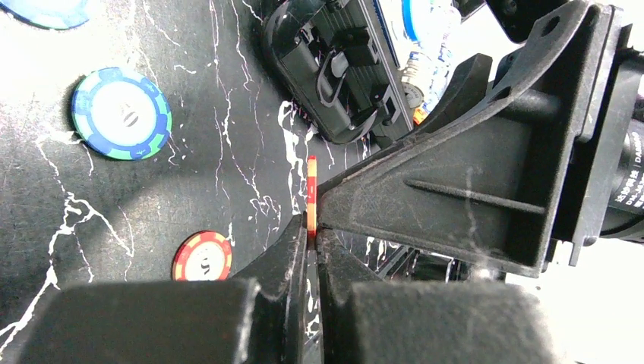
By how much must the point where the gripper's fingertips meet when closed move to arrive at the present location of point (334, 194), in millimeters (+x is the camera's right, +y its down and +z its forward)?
(9, -14, -27)

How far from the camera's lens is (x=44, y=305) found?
130 mm

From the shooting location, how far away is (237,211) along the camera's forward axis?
0.21 metres

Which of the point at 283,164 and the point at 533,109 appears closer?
the point at 533,109

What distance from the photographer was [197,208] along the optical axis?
0.19 metres

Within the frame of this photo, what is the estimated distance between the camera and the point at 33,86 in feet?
0.40

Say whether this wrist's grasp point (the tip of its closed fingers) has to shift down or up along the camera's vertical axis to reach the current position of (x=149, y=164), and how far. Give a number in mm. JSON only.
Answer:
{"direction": "up", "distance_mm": 28}

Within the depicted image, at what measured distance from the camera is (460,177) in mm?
124

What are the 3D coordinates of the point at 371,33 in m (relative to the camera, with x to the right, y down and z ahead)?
(0.041, -0.111, 0.239)

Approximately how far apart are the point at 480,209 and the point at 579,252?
3.7cm

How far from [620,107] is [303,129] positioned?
0.19 m

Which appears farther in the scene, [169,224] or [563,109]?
[169,224]

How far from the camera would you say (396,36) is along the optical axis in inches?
10.30

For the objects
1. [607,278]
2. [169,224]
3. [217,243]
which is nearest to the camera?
[169,224]

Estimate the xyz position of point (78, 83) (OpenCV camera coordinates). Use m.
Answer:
(-0.098, -0.042, 0.133)

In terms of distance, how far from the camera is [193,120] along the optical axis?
0.593 feet

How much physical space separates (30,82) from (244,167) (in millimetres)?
116

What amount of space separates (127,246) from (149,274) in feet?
0.07

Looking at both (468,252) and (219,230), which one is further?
(219,230)

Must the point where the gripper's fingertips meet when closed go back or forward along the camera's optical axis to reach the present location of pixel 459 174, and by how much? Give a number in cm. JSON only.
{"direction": "back", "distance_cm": 2.5}

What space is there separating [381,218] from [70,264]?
0.13 meters

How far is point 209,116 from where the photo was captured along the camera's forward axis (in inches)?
7.46

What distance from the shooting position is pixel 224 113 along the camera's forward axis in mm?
198

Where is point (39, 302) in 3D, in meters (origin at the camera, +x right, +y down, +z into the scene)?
(-0.110, 0.047, 0.129)

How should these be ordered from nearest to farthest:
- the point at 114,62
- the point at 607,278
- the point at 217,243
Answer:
the point at 114,62 → the point at 217,243 → the point at 607,278

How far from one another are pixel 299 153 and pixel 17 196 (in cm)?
17.7

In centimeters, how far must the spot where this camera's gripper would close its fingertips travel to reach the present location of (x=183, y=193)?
7.7
